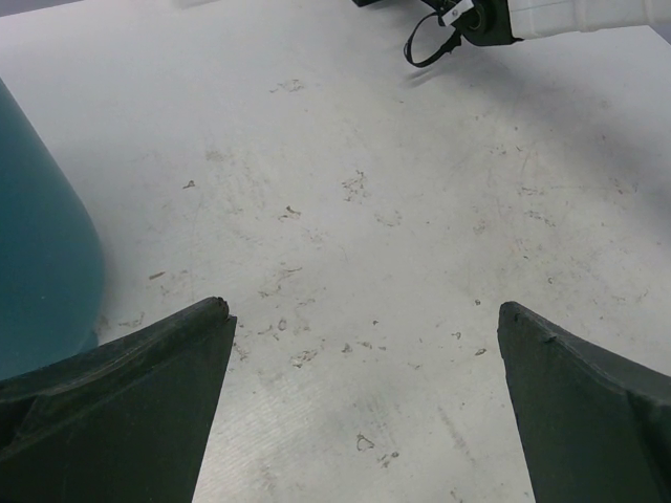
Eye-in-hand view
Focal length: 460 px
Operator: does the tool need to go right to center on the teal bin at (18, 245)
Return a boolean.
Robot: False
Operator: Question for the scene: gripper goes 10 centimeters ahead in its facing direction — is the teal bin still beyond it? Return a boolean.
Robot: False
